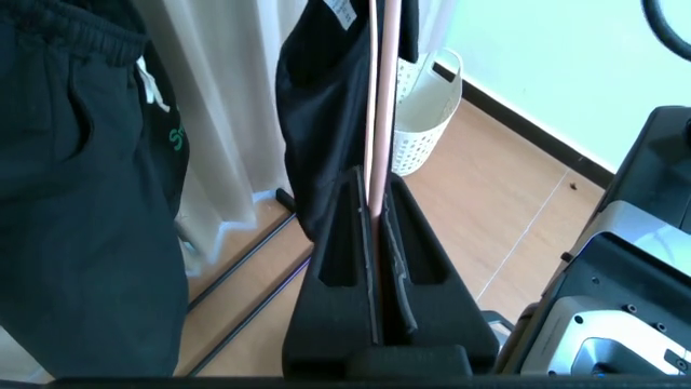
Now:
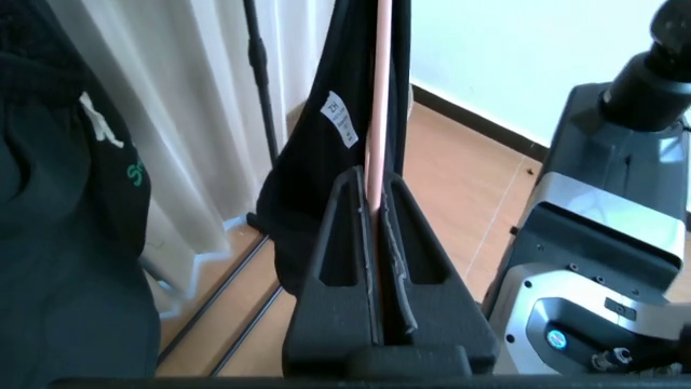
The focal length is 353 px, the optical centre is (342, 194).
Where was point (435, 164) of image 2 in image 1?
[473, 165]
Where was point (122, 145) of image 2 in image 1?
[168, 109]
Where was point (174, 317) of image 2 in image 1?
[195, 278]
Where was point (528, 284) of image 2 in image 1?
[579, 320]
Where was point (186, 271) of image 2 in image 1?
[211, 237]
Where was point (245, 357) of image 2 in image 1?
[258, 329]
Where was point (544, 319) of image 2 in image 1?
[593, 360]
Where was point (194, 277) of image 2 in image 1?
[218, 243]
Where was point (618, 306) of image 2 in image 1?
[679, 360]
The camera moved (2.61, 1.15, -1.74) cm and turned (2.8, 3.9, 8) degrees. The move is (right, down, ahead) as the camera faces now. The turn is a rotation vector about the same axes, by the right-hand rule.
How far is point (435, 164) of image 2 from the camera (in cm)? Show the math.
Same point in image 1: (473, 165)
Lens distortion: small
With the camera's turn undone = (473, 165) rotated by (-2.8, -3.9, -8) degrees = (442, 167)
Shift in x = 442 − 435 = 7 px, too small to triangulate
Estimated depth ≈ 155.9 cm
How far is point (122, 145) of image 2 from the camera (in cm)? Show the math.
Same point in image 1: (168, 109)
Lens distortion: small
With the camera's turn undone = (168, 109) rotated by (-2.8, -3.9, -8) degrees = (129, 151)
Shift in x = 129 − 122 = 7 px, too small to triangulate
Estimated depth ≈ 53.8 cm
